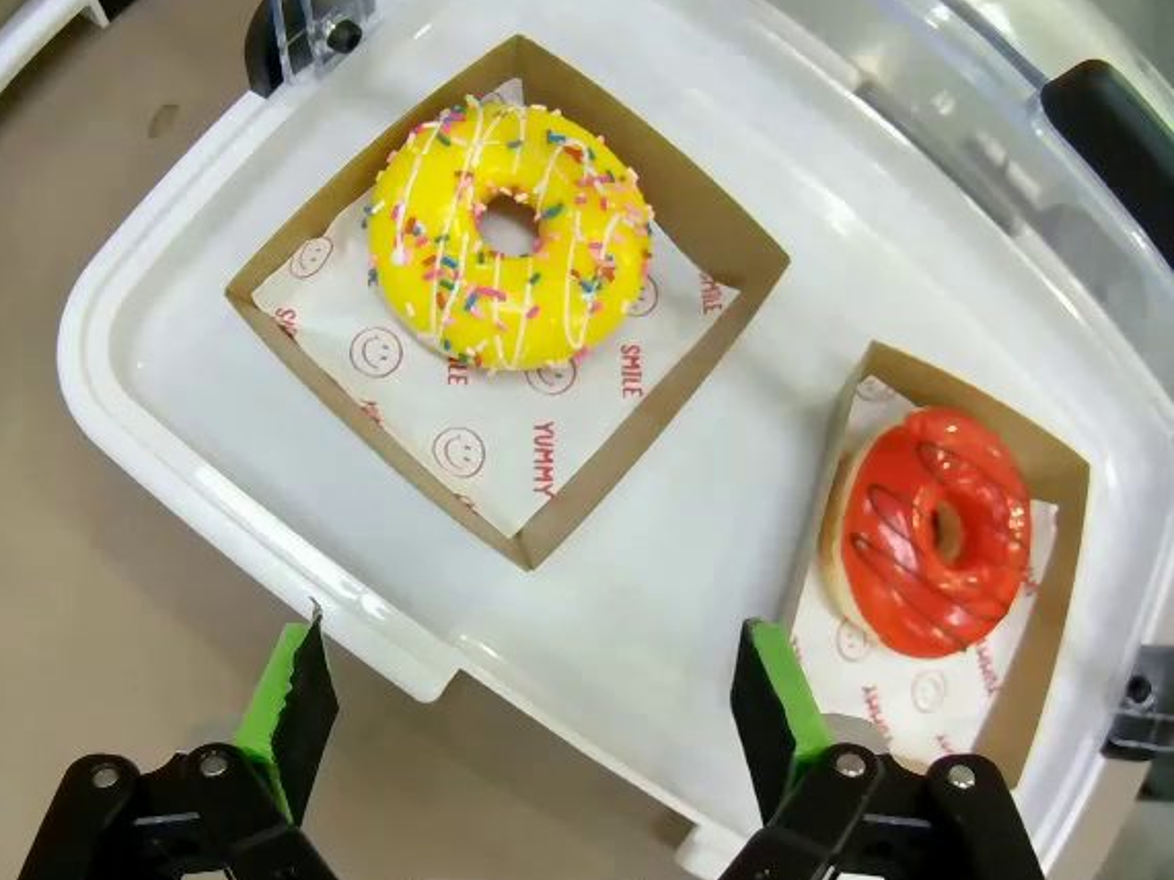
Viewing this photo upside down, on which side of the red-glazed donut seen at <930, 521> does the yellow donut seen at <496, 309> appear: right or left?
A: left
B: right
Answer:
B: right
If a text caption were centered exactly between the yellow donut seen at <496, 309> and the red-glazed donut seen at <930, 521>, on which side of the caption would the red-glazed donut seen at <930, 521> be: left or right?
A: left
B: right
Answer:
B: right
